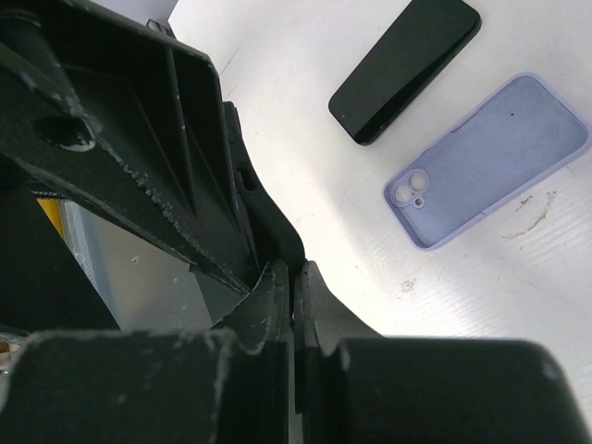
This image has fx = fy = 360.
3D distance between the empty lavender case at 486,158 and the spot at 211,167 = 245 mm
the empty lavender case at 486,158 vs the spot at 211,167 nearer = the spot at 211,167
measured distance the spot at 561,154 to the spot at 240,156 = 239 mm
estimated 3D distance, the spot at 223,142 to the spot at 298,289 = 57 mm
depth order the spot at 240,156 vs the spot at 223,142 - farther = the spot at 240,156
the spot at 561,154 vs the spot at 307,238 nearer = the spot at 561,154
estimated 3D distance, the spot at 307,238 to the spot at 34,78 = 350 mm
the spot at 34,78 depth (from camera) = 64 mm
